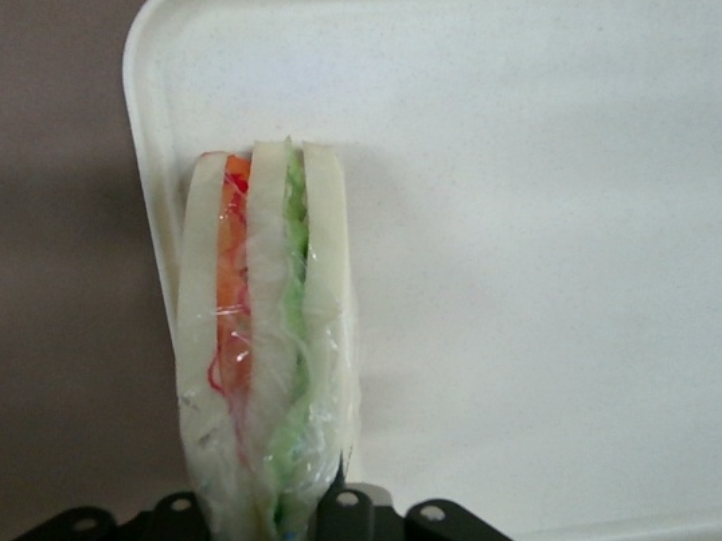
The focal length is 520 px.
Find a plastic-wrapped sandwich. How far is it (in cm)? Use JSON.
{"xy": [268, 392], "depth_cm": 11.3}
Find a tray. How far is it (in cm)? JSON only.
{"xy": [551, 125], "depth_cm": 19.6}
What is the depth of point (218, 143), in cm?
18.6
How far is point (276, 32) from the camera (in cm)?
17.8
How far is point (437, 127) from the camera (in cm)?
19.2
